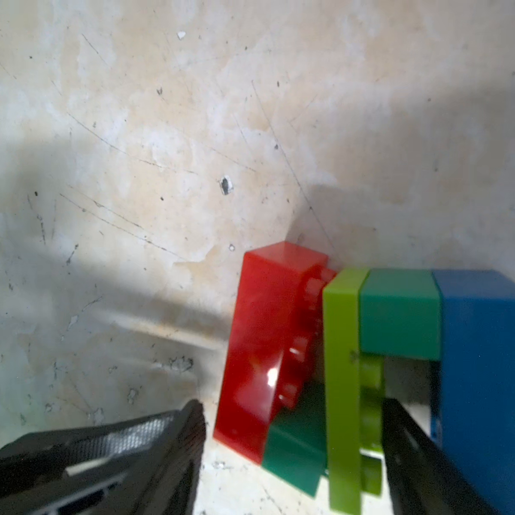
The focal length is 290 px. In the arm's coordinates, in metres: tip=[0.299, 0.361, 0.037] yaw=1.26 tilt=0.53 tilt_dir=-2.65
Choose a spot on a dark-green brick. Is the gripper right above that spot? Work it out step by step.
Dark-green brick: at (400, 312)
Spot straight below the gripper: (285, 415)
Gap right in the image ≈ 0.033 m
Gap up in the image ≈ 0.039 m
Image right, in the arm's axes = (cos(yaw), sin(yaw)) = (cos(1.26), sin(1.26)) = (0.306, 0.952)
Image up, in the arm's axes = (-sin(yaw), cos(yaw)) = (-0.952, 0.306)
Move = gap right × image right + gap up × image up = 0.033 × (0.306, 0.952) + 0.039 × (-0.952, 0.306) = (-0.027, 0.043) m
Goal = tip + move = (0.299, 0.361) + (-0.027, 0.043) = (0.272, 0.404) m
Length of the move = √((-0.027)² + 0.043²) = 0.051 m
Lined up (within 0.02 m)? 0.051 ≥ 0.02, so no
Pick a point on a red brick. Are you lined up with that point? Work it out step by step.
Red brick: at (260, 347)
Spot straight below the gripper: (285, 415)
Gap right in the image ≈ -0.007 m
Gap up in the image ≈ 0.022 m
Image right, in the arm's axes = (cos(yaw), sin(yaw)) = (cos(1.26), sin(1.26)) = (0.306, 0.952)
Image up, in the arm's axes = (-sin(yaw), cos(yaw)) = (-0.952, 0.306)
Move = gap right × image right + gap up × image up = -0.007 × (0.306, 0.952) + 0.022 × (-0.952, 0.306) = (-0.023, 0.000) m
Goal = tip + move = (0.299, 0.361) + (-0.023, 0.000) = (0.276, 0.361) m
Length of the move = √((-0.023)² + 0.000²) = 0.023 m
Lined up (within 0.02 m)? 0.023 ≥ 0.02, so no
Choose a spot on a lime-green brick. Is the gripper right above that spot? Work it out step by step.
Lime-green brick: at (342, 379)
Spot straight below the gripper: (285, 415)
Gap right in the image ≈ 0.019 m
Gap up in the image ≈ 0.020 m
Image right, in the arm's axes = (cos(yaw), sin(yaw)) = (cos(1.26), sin(1.26)) = (0.306, 0.952)
Image up, in the arm's axes = (-sin(yaw), cos(yaw)) = (-0.952, 0.306)
Move = gap right × image right + gap up × image up = 0.019 × (0.306, 0.952) + 0.020 × (-0.952, 0.306) = (-0.013, 0.024) m
Goal = tip + move = (0.299, 0.361) + (-0.013, 0.024) = (0.286, 0.385) m
Length of the move = √((-0.013)² + 0.024²) = 0.027 m
Lined up (within 0.02 m)? 0.027 ≥ 0.02, so no
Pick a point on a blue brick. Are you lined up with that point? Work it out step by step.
Blue brick: at (492, 379)
Spot straight below the gripper: (285, 415)
Gap right in the image ≈ 0.052 m
Gap up in the image ≈ 0.027 m
Image right, in the arm's axes = (cos(yaw), sin(yaw)) = (cos(1.26), sin(1.26)) = (0.306, 0.952)
Image up, in the arm's axes = (-sin(yaw), cos(yaw)) = (-0.952, 0.306)
Move = gap right × image right + gap up × image up = 0.052 × (0.306, 0.952) + 0.027 × (-0.952, 0.306) = (-0.010, 0.058) m
Goal = tip + move = (0.299, 0.361) + (-0.010, 0.058) = (0.289, 0.419) m
Length of the move = √((-0.010)² + 0.058²) = 0.059 m
Lined up (within 0.02 m)? 0.059 ≥ 0.02, so no
